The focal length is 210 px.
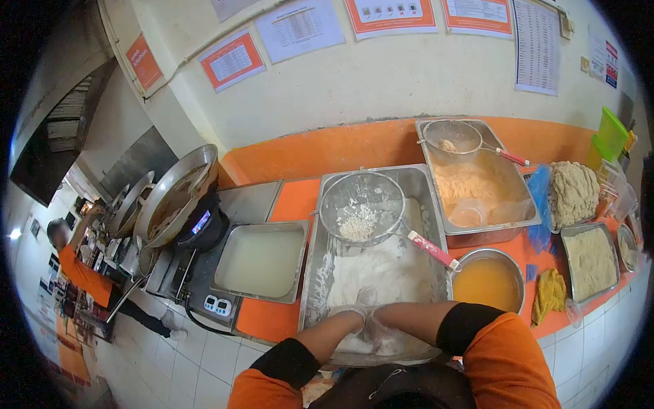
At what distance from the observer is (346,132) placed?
3.046 ft

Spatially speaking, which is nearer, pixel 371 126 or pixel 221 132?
pixel 371 126

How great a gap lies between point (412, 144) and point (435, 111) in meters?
0.187

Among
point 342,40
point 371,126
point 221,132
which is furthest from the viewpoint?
point 221,132

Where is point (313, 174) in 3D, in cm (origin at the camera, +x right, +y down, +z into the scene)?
(-7.1, -15.8, 113.2)

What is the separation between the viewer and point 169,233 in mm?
556

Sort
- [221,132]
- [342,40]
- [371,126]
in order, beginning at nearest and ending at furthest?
1. [342,40]
2. [371,126]
3. [221,132]

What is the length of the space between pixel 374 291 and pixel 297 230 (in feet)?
0.959

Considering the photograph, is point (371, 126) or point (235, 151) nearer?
point (371, 126)

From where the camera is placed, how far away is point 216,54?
2.174 feet

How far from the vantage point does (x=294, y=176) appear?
1163 millimetres

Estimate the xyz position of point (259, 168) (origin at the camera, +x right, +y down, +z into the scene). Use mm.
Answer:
(-389, -204, 1175)

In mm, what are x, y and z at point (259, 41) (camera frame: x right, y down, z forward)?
(-271, -642, 624)

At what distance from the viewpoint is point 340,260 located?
63.8 cm

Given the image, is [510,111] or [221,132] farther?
[221,132]

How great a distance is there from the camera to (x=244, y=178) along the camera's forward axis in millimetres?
1230

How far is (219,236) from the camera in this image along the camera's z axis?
847 mm

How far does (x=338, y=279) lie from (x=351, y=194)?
0.857ft

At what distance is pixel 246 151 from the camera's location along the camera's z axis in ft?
3.583

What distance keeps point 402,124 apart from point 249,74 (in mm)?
697

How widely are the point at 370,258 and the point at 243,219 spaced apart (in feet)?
2.017

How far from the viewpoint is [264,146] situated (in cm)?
105.7

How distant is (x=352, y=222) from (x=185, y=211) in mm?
526
